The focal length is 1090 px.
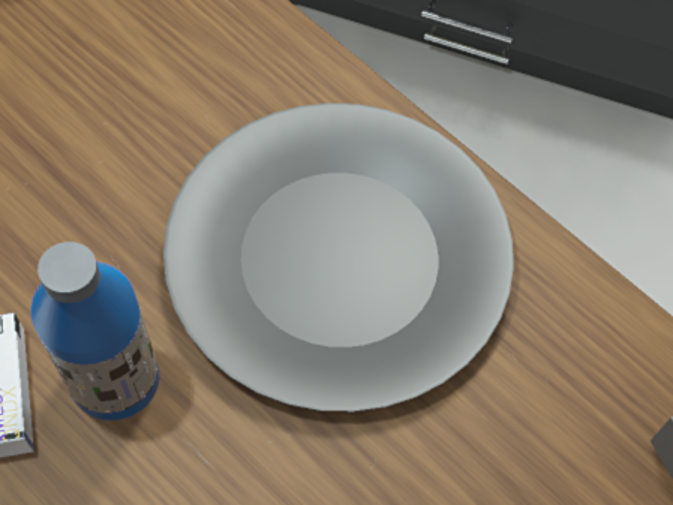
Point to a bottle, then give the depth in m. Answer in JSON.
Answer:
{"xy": [95, 333], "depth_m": 0.611}

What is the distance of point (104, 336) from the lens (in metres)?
0.615

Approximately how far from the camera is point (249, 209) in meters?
0.786

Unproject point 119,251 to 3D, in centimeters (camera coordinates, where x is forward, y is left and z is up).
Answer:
(77.4, 15.1, 0.1)

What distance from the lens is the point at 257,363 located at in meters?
0.721

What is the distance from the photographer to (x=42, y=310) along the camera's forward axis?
2.006ft

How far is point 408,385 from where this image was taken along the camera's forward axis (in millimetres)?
713

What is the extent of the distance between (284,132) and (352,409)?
0.725 ft

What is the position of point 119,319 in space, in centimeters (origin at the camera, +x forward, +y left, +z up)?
(61.8, 12.1, -3.8)

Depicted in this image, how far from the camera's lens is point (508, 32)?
1836 millimetres

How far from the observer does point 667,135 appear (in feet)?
6.513

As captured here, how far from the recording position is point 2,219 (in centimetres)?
78.3
